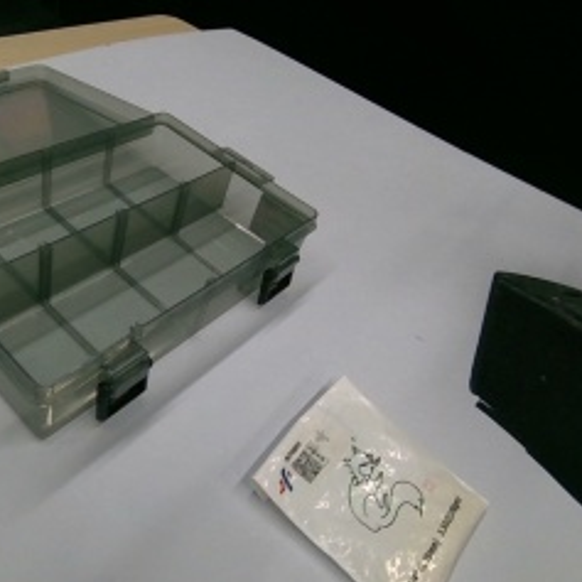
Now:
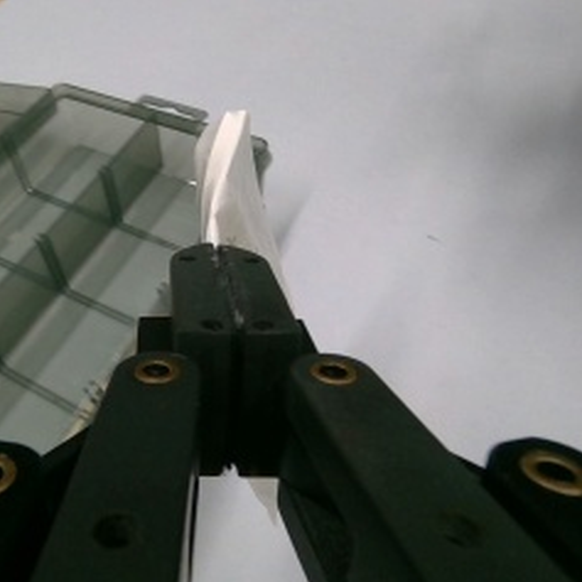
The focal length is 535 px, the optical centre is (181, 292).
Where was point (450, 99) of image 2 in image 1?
[459, 247]
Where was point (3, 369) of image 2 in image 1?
[46, 304]
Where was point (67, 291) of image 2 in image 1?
[117, 267]
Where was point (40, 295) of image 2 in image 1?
[92, 262]
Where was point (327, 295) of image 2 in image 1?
[326, 348]
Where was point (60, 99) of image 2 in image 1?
[158, 124]
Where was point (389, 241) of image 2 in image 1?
[384, 328]
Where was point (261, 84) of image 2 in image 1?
[314, 180]
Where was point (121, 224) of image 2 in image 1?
[175, 235]
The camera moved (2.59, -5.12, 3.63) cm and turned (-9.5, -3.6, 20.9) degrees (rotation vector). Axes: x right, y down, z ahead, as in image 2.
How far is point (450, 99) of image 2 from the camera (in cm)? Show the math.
In image 1: (459, 247)
Lens distortion: small
Without the rotation = (459, 247) rotated by (9.5, 3.6, -20.9) degrees = (462, 42)
Parallax in y = 42 - 99 = -57 px
Pixels from centre = 42 - 292 = -250 px
Depth = (focal length * move down - pixels from centre * move ahead) / parallax = (535 * (-5.12) - (-250) * 3.63) / (-57) = (-2739.2 - (-907.5)) / (-57) = -1831.7 / (-57) = 32.1 cm
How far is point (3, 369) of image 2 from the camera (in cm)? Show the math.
In image 1: (46, 304)
Lens distortion: small
Without the rotation = (46, 304) rotated by (9.5, 3.6, -20.9) degrees = (77, 258)
Parallax in y = 258 - 369 = -111 px
Pixels from centre = 258 - 292 = -34 px
Depth = (focal length * move down - pixels from centre * move ahead) / parallax = (535 * (-5.12) - (-34) * 3.63) / (-111) = (-2739.2 - (-123.42)) / (-111) = -2615.78 / (-111) = 23.6 cm
